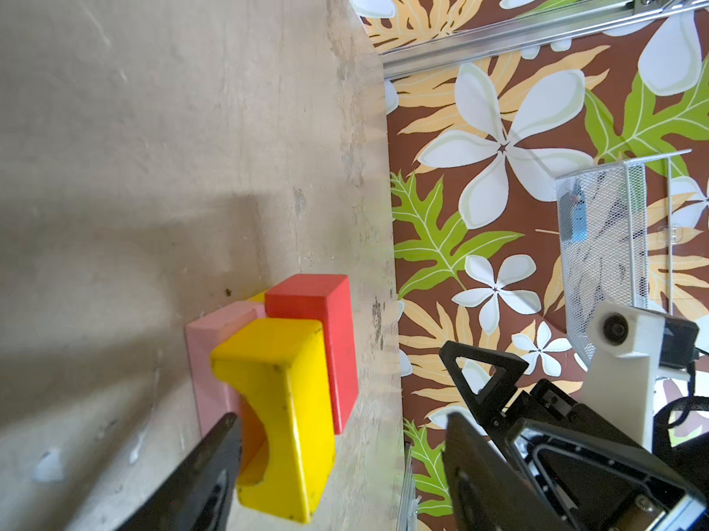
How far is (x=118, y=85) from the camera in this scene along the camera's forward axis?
8.4cm

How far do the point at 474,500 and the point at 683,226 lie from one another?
0.611 m

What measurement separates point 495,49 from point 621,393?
19.30 inches

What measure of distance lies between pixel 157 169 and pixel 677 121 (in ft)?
2.157

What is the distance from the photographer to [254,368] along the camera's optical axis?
0.091m

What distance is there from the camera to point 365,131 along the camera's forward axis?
35.4 centimetres

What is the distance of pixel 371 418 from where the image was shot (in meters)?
0.354

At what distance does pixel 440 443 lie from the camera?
2.173ft

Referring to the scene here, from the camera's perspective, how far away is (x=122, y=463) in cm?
8.5

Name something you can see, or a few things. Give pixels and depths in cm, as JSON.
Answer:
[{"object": "yellow arch block", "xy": [283, 414], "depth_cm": 9.1}]

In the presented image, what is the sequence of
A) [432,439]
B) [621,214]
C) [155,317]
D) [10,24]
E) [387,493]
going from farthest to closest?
[432,439]
[621,214]
[387,493]
[155,317]
[10,24]

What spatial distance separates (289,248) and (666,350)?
0.247m

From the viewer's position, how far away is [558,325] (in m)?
0.542

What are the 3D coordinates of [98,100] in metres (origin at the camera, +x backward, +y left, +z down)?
(-0.079, 0.071, -0.043)

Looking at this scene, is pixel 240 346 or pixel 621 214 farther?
pixel 621 214

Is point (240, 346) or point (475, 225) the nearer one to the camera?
point (240, 346)

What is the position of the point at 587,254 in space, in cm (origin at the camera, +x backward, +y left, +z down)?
(-50.9, -38.6, -1.7)

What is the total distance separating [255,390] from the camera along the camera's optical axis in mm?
92
